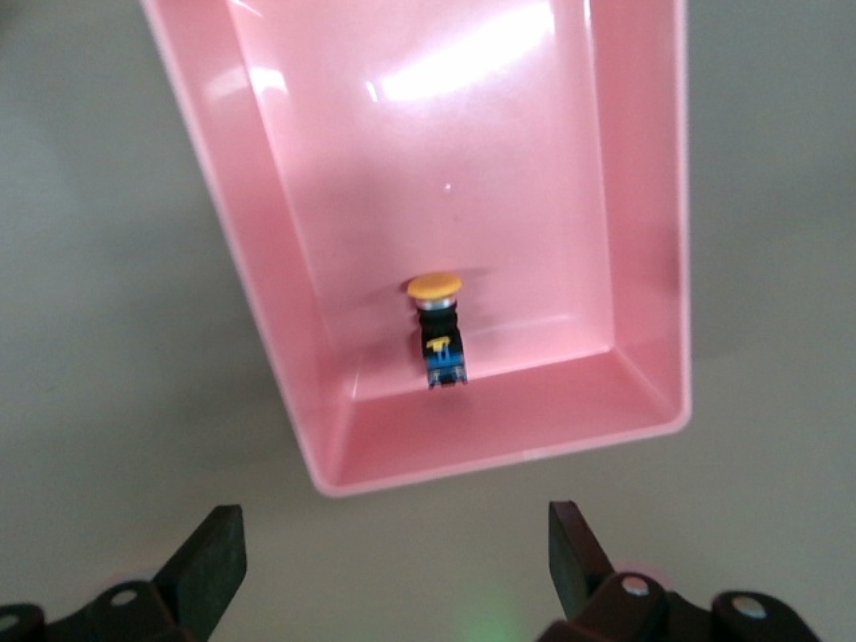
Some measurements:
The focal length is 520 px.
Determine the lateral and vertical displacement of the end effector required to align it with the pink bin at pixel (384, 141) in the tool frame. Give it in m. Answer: 0.019 m left; 0.160 m up
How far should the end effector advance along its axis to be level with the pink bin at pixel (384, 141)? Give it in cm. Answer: 20.5 cm
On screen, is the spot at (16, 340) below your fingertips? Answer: no
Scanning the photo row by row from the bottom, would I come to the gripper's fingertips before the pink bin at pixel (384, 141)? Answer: yes
